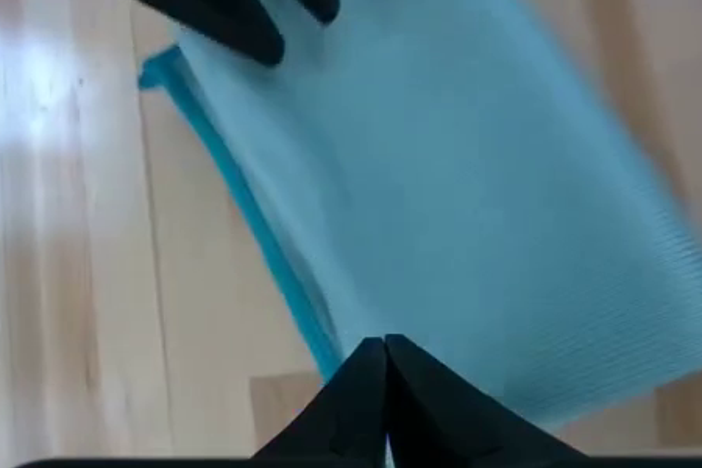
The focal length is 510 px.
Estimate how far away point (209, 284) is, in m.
0.188
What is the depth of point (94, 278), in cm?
22.7
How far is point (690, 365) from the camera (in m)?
0.105
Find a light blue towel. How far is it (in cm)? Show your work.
Location: (465, 217)
Opposite edges: (296, 315), (595, 96)
Span in the image = sqrt((595 - 296)^2 + (315 - 96)^2) = 371 px
Actual span ≈ 10.1 cm
Depth = focal length * actual span / span in the image = 510 * 10.1 / 371 = 13.9 cm
